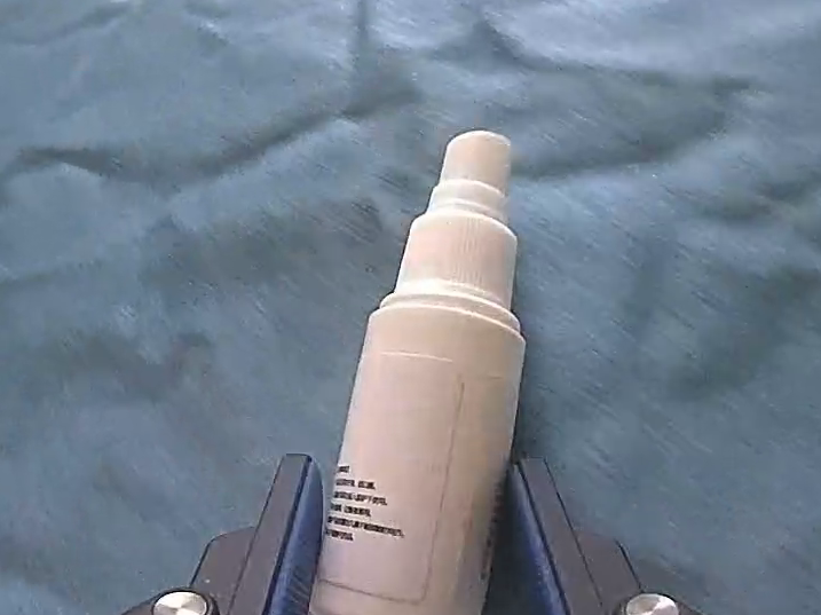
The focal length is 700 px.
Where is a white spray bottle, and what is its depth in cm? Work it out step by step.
Location: (437, 419)
Edges: (356, 374), (518, 402)
Apparent span = √((518 - 356)² + (402 - 374)²) = 164 px
True span ≈ 2.9 cm
Depth = focal length × true span / apparent span = 700 × 2.9 / 164 = 12.4 cm
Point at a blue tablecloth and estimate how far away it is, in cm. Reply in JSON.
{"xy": [763, 189], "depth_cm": 14.1}
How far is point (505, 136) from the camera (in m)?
0.17
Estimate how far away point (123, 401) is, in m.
0.17
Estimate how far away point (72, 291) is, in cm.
19.6
